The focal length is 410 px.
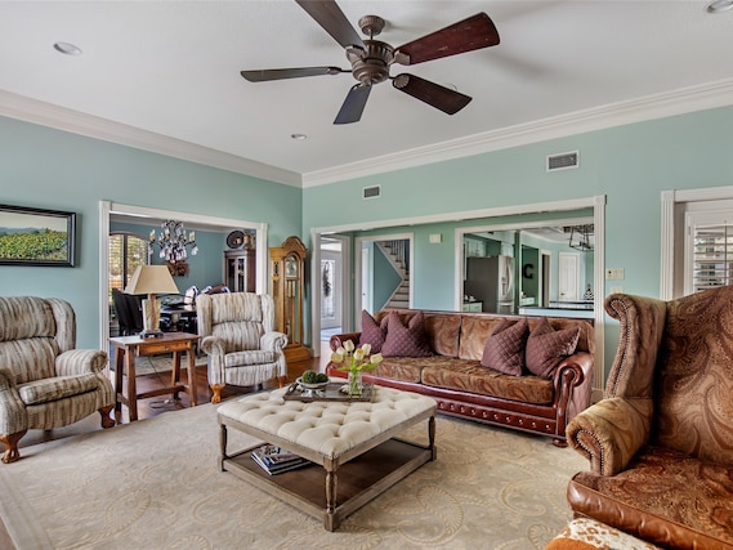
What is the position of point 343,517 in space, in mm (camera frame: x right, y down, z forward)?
(-114, 1206, 2051)

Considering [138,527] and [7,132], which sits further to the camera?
[7,132]

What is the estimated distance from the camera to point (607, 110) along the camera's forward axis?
375 centimetres

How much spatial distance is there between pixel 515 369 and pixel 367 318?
66.4 inches

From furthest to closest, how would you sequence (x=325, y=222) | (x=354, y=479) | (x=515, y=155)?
(x=325, y=222)
(x=515, y=155)
(x=354, y=479)

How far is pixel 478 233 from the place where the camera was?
698cm

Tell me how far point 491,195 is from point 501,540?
348 centimetres

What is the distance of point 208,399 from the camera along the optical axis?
4188mm

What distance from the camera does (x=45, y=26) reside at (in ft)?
8.59

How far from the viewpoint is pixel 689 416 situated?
1.79 meters

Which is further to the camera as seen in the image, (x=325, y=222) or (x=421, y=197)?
(x=325, y=222)

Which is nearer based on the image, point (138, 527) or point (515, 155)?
point (138, 527)

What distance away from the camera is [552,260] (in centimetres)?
1044

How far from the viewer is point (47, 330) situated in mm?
3485

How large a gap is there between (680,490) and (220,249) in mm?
10225

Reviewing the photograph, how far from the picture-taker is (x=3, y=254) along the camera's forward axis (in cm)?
372

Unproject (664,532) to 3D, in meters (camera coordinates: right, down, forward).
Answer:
(0.94, 0.82, 1.29)

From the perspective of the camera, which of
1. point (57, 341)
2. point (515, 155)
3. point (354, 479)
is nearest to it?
point (354, 479)

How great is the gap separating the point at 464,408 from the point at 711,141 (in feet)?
9.92

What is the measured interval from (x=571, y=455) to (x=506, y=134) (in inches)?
124

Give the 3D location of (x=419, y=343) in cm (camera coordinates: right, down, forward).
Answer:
(54, 70, 420)

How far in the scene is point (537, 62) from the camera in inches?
117

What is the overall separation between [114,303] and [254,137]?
526 cm
